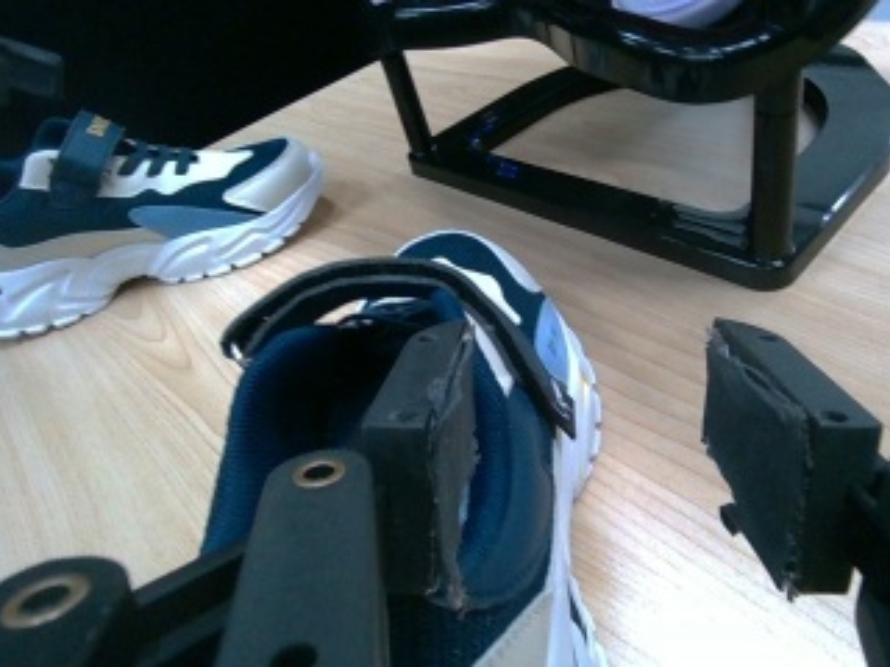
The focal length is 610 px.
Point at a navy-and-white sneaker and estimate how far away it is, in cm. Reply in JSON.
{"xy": [107, 209], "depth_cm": 33.1}
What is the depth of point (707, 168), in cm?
34.1
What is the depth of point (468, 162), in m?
0.38
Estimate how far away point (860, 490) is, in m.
0.07
